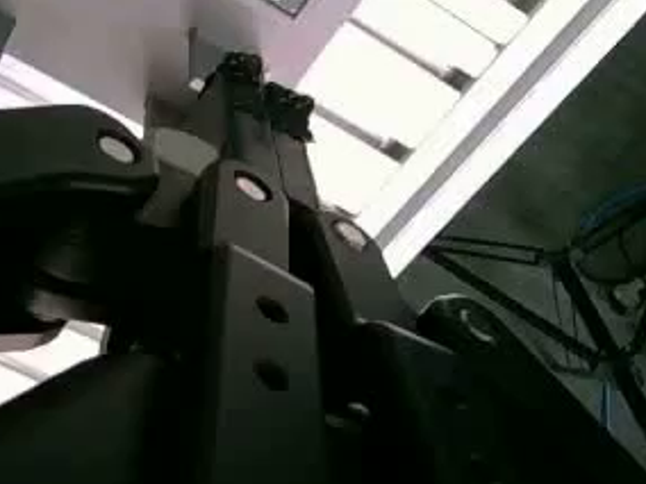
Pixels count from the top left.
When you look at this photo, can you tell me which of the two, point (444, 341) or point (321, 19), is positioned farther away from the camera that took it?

point (321, 19)

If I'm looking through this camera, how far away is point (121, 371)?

about 85 mm

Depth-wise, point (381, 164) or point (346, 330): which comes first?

point (346, 330)

